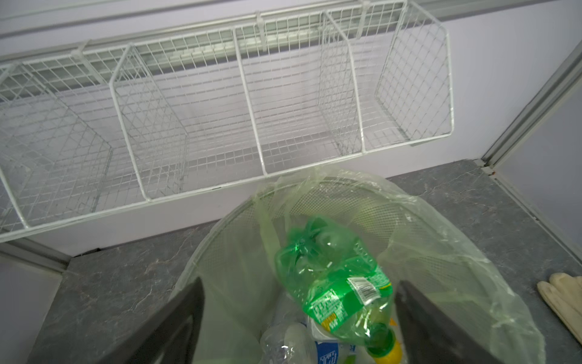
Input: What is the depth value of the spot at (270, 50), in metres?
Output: About 0.28 m from the camera.
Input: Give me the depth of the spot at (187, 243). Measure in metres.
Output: Close to 0.51 m.
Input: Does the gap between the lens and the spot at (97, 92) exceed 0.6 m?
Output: no
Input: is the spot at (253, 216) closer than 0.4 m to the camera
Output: yes
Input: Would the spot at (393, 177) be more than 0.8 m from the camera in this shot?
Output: no
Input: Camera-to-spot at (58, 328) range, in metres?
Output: The camera is 0.42 m from the spot at (58, 328).
